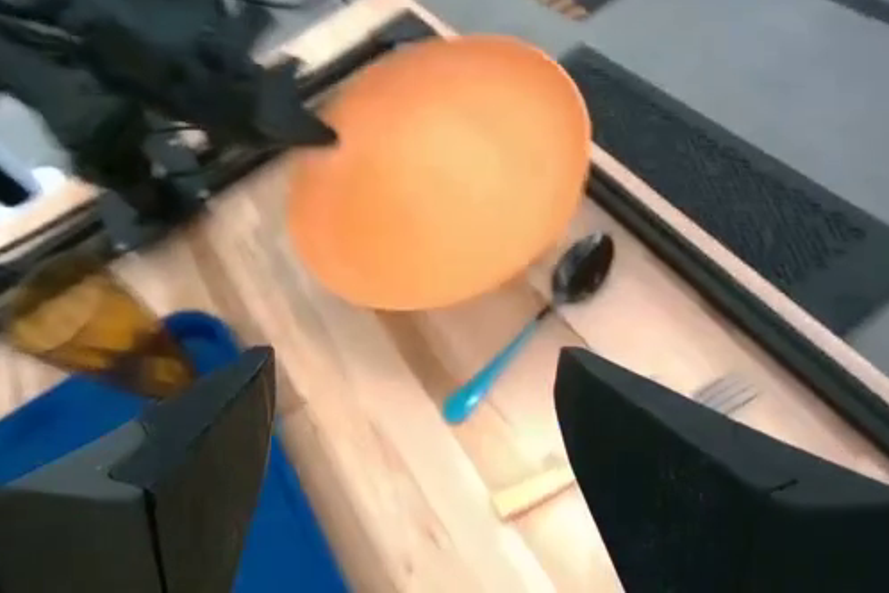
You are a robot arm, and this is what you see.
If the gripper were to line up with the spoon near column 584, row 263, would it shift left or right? Right.
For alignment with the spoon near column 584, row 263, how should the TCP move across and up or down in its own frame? Right by 175mm, down by 104mm.
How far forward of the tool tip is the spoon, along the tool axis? Around 359mm.
